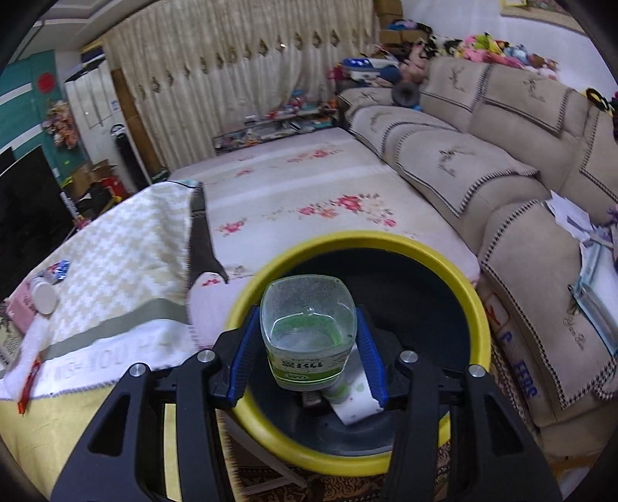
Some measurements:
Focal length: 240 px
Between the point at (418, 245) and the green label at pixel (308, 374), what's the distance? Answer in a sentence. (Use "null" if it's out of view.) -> The distance separating the point at (418, 245) and the green label at pixel (308, 374) is roughly 7.0 in.
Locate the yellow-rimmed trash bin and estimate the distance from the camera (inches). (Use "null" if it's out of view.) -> (479, 309), 6.4 in
